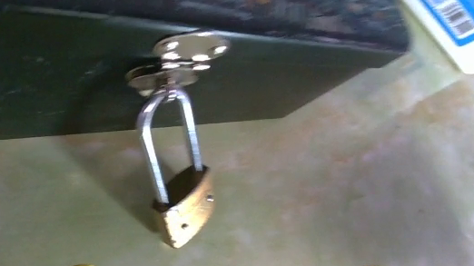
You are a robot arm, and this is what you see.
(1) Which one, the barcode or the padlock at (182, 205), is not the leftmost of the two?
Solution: the barcode
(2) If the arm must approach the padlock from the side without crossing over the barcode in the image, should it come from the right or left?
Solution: left
